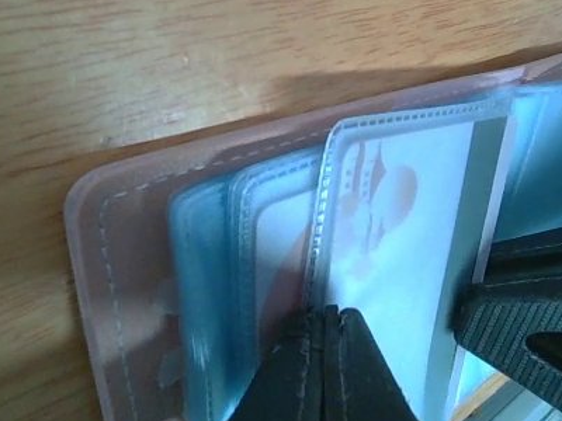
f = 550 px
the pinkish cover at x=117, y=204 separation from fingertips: 4.4 centimeters
